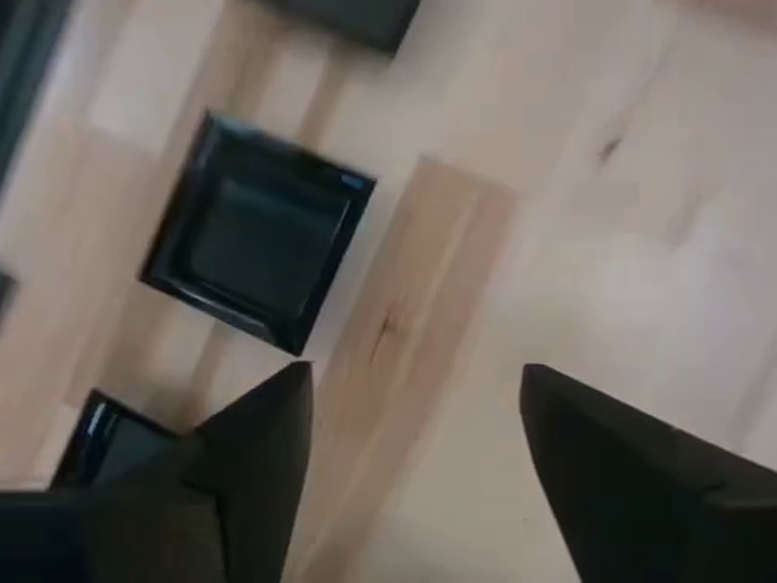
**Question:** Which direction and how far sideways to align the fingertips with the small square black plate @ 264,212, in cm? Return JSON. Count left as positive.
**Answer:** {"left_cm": 4.7}

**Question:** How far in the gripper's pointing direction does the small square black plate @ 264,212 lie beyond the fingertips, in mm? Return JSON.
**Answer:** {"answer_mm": 84}

